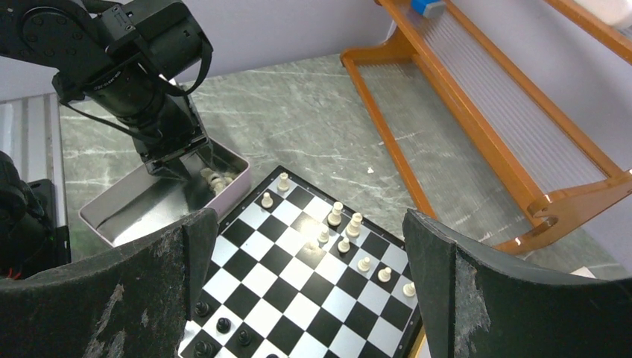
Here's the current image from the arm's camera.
Going 7 centimeters along the direction the fingers point: short of the board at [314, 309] still?
Answer: No.
